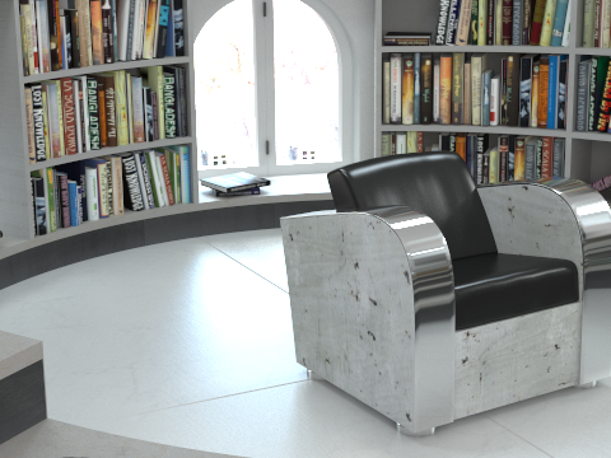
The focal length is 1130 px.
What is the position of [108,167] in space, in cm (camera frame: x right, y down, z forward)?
(-93, -29, 528)

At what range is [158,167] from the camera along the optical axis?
17.9 ft

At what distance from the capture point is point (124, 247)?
5.38 m

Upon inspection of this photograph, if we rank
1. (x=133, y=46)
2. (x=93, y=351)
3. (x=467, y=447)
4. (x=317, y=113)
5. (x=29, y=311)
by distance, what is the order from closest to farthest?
(x=467, y=447), (x=93, y=351), (x=29, y=311), (x=133, y=46), (x=317, y=113)

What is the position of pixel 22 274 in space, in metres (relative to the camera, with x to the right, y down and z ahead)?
(-1.26, 0.20, 4.93)

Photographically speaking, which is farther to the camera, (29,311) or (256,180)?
(256,180)

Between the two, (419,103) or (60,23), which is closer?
(60,23)

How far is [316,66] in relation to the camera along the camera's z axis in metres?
32.8

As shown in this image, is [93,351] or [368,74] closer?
[93,351]

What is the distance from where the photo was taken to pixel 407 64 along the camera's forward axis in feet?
18.3

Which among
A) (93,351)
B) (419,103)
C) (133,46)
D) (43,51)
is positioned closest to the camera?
(93,351)

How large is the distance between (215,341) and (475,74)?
6.92 feet

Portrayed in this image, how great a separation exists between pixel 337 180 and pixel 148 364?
945 mm

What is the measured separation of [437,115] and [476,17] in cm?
51

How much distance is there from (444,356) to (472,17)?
8.32 ft

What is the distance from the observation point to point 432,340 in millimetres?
3381

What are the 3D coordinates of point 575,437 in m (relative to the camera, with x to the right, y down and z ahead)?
(0.79, 0.61, 3.49)

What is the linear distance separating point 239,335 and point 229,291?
51 centimetres

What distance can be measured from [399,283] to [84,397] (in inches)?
45.1

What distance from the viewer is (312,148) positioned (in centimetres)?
3326

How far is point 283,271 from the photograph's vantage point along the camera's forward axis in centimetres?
505

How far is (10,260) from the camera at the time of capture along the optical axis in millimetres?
4850

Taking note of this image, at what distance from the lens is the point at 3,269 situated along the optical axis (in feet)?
15.8
